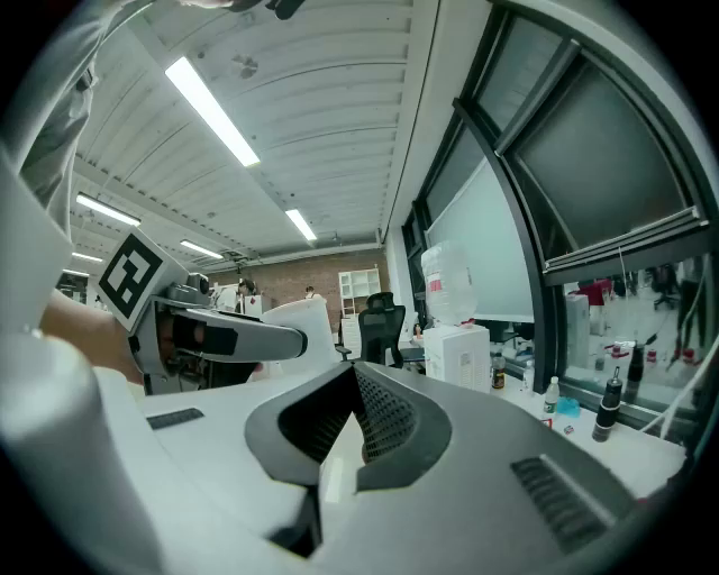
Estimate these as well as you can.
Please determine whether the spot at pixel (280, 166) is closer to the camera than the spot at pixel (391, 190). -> yep
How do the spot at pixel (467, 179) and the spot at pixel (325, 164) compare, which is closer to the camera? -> the spot at pixel (467, 179)
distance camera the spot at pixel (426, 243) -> 2.43 m
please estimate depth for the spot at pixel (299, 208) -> 2.87 m
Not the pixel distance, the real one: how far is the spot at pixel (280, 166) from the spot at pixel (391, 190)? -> 1.68 m
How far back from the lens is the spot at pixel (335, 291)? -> 4.25 m
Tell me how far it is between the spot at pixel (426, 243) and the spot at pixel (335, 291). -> 2.56 m
